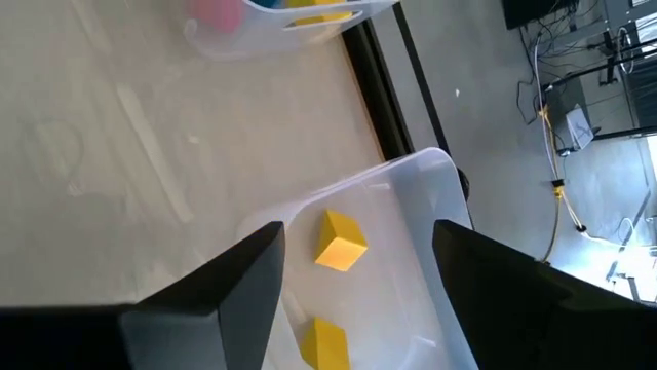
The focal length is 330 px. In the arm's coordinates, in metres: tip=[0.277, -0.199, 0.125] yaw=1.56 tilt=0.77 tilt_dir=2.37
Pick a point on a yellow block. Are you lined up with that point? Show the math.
Yellow block: pixel (324, 353)
Going straight down, the gripper lands at: (230, 241)
Offset right in the image ≈ 0.066 m
Offset up in the image ≈ -0.076 m
Image right, in the arm's axes = (cos(yaw), sin(yaw)) = (cos(1.56), sin(1.56)) = (0.011, 1.000)
Image up, in the arm's axes = (-sin(yaw), cos(yaw)) = (-1.000, 0.011)
Move = offset right × image right + offset up × image up = 0.066 × (0.011, 1.000) + (-0.076) × (-1.000, 0.011) = (0.077, 0.065) m
Goal = tip + move = (0.277, -0.199) + (0.077, 0.065) = (0.354, -0.134) m
Length of the move = √(0.077² + 0.065²) = 0.101 m
Lined up (within 0.02 m)? 0.101 ≥ 0.02, so no
